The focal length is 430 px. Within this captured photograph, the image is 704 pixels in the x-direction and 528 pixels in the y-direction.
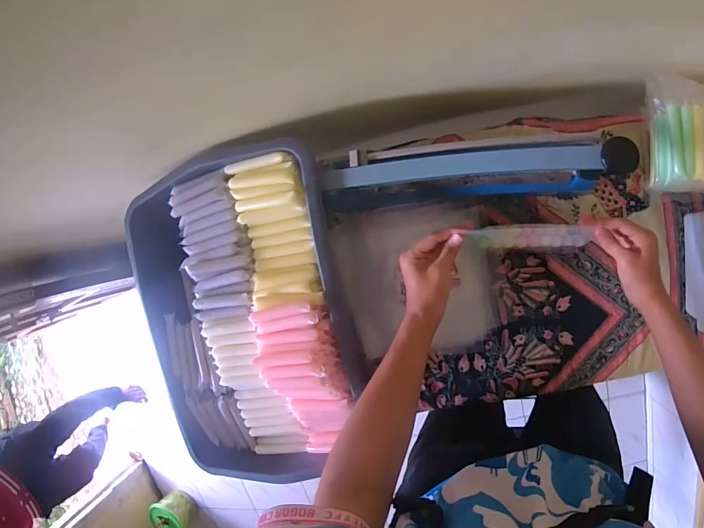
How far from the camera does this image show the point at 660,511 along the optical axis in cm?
111.9

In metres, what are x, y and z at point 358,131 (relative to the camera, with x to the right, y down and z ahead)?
(0.003, -0.211, 0.674)

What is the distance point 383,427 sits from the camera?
1.491 ft

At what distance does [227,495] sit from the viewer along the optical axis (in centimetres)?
174.7

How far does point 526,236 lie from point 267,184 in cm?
36.1

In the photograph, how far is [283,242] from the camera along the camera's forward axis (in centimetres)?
60.4

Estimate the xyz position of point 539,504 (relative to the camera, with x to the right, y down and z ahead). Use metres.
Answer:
(0.171, 0.235, 0.343)

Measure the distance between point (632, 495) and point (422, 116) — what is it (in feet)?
2.096

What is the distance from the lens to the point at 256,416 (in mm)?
681

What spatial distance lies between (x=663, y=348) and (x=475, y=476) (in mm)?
271

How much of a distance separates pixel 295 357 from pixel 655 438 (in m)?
1.401

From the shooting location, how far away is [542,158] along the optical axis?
18.17 inches

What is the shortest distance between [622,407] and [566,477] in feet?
3.600

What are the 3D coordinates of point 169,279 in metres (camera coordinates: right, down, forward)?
(-0.303, 0.017, 0.663)

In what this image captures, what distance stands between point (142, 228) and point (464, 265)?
0.540 metres

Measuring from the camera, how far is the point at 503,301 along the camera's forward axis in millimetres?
657

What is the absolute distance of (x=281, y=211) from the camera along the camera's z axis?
59.6 cm

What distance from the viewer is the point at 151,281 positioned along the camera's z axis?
2.218 feet
